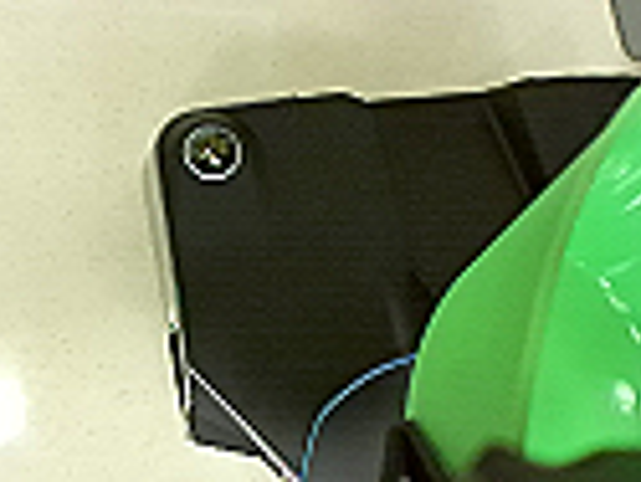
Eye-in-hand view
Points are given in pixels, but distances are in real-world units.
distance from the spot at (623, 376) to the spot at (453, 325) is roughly 4in
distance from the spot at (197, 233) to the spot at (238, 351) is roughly 4in
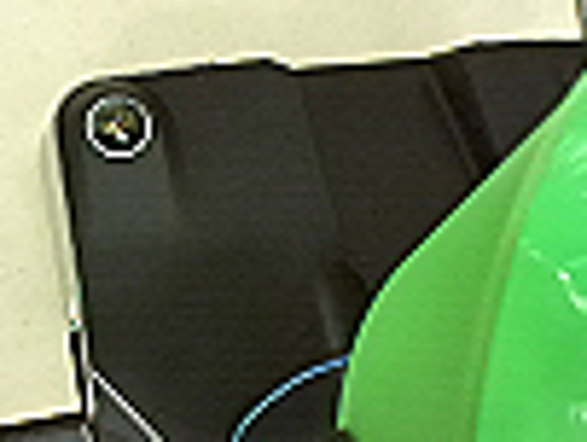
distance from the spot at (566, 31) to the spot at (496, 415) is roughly 40in
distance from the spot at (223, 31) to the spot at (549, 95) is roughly 18in
